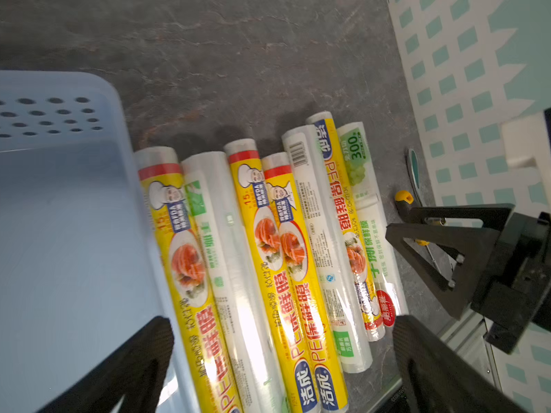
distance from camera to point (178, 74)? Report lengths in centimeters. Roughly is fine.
27
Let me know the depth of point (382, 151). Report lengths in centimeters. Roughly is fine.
43
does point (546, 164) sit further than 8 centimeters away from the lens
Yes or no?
yes
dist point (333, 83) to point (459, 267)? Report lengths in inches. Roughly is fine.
13
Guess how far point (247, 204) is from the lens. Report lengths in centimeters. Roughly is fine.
26
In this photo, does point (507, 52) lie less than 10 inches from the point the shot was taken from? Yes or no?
no
